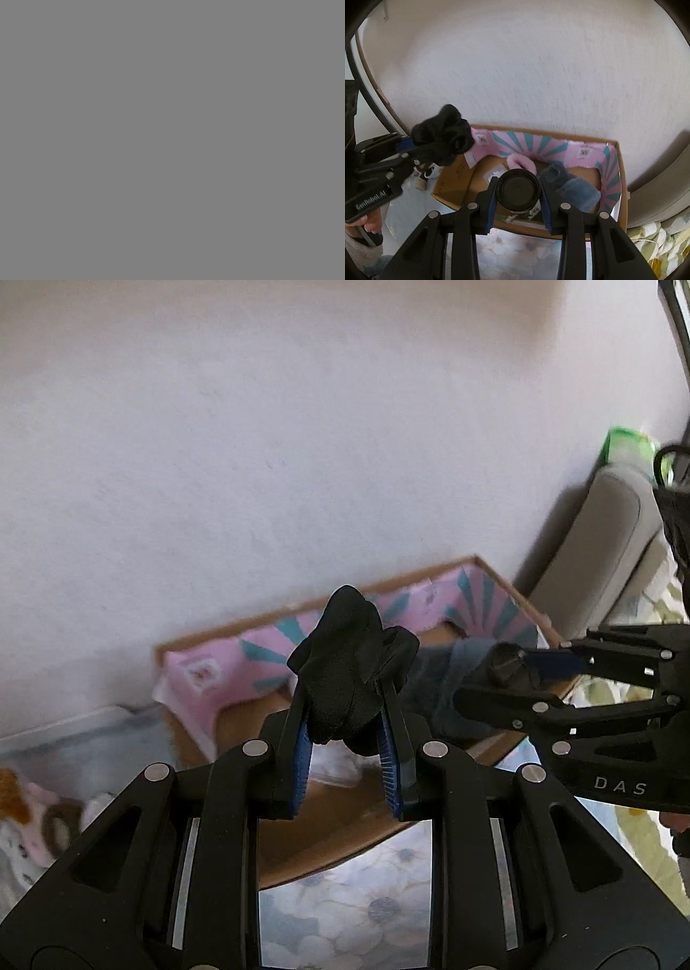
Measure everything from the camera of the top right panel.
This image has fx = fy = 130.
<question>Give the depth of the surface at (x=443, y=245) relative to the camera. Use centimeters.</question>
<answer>4.7 centimeters or so.</answer>
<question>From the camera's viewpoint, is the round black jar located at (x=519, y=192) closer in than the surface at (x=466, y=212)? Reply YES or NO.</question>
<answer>NO.</answer>
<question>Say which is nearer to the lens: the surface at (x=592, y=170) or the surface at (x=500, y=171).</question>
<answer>That's the surface at (x=592, y=170).</answer>
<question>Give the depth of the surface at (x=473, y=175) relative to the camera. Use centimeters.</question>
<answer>It's about 31.1 centimeters away.</answer>
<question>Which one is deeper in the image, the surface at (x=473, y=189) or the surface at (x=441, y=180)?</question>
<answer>The surface at (x=473, y=189) is more distant.</answer>
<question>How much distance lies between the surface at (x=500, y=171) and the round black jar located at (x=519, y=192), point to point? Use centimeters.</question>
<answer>I'd say 22.3 centimeters.</answer>
